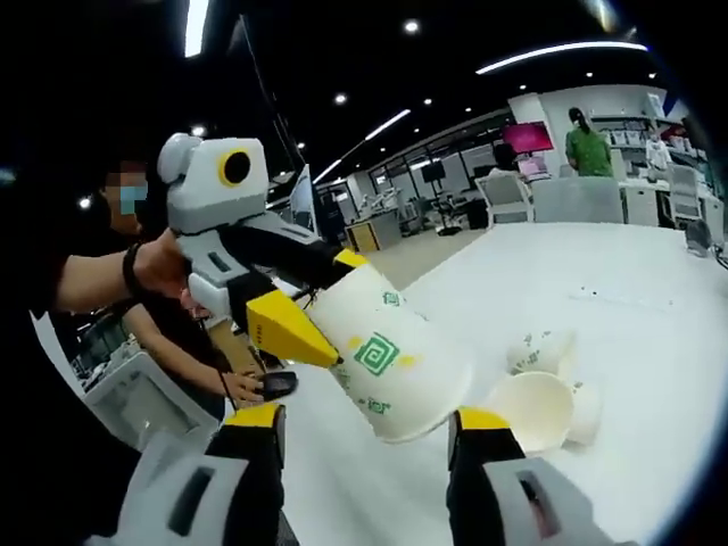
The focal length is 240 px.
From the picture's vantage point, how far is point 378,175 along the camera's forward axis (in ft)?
18.217

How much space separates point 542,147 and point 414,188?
3696 mm

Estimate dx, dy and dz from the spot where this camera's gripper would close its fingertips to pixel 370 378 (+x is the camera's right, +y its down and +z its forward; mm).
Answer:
(-9, -15, -19)

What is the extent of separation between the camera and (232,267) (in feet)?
0.395

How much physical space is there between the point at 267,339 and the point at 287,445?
0.286 meters

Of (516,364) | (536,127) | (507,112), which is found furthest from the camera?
(507,112)

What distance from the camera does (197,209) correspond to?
122mm

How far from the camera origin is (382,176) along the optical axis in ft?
18.050

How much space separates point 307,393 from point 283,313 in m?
0.352

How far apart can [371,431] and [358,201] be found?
5752 millimetres

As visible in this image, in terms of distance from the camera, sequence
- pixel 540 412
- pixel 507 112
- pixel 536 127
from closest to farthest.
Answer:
pixel 540 412 → pixel 536 127 → pixel 507 112

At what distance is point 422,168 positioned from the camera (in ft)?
12.197

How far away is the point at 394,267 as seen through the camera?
339.8cm

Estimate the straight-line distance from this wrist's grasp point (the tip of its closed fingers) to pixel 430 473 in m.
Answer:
0.164

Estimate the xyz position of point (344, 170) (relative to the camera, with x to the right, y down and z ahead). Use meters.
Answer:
(-0.526, -3.064, 5.384)

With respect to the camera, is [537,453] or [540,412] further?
[540,412]

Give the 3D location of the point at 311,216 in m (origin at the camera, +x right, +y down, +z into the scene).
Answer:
(-0.119, -0.167, 0.497)

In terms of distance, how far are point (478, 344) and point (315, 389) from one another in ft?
0.972

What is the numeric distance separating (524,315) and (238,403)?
58.9 cm

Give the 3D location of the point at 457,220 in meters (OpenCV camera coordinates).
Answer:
(1.799, -1.418, 4.254)

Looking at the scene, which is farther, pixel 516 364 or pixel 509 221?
pixel 509 221

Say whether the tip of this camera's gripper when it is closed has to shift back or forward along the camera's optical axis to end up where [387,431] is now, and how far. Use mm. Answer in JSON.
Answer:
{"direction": "back", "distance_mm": 18}

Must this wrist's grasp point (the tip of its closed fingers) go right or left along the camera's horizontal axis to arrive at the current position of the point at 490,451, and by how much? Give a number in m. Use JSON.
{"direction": "right", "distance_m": 0.032}

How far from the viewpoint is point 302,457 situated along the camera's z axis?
10.44 inches

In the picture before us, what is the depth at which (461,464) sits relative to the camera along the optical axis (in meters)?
0.064

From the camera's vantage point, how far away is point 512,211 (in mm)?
1632
